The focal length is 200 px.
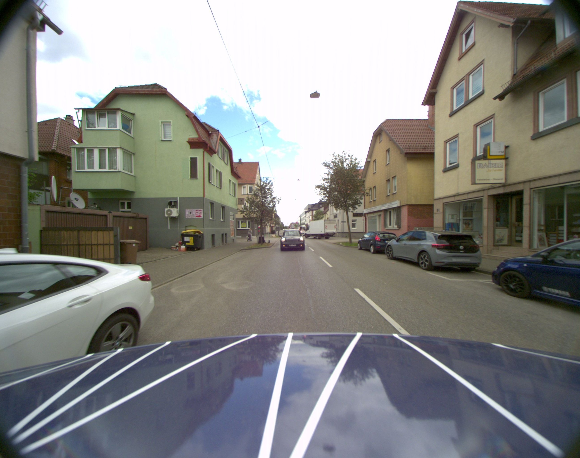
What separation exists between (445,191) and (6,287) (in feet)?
52.5

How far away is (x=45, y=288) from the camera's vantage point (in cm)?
194

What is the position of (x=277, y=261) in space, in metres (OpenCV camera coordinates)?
(-0.69, 1.59, 10.62)

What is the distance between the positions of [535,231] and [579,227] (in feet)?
10.5

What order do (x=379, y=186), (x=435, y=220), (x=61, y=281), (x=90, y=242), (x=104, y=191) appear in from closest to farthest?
(x=61, y=281)
(x=90, y=242)
(x=435, y=220)
(x=104, y=191)
(x=379, y=186)

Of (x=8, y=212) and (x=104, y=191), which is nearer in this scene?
(x=8, y=212)

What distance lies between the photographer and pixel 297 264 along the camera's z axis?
937 cm

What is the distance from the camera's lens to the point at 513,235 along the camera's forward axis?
933 cm

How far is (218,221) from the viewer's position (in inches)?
722

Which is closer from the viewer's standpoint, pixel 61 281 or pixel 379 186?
pixel 61 281

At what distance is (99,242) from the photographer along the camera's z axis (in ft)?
25.6

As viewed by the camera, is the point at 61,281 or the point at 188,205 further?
the point at 188,205

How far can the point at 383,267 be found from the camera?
29.0 ft

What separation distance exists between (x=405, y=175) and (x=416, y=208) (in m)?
2.81

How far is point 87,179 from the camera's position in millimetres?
13814

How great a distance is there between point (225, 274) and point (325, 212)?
46.2m

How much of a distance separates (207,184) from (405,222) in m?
16.2

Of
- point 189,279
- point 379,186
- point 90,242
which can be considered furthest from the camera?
point 379,186

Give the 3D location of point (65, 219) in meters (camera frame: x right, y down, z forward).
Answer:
(-9.59, -0.50, 8.68)

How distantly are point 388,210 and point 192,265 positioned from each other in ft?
58.1

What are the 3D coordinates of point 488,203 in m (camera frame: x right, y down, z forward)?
(9.28, -1.32, 9.58)

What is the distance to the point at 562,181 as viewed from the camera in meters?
6.97

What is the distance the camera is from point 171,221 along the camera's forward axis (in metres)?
15.2
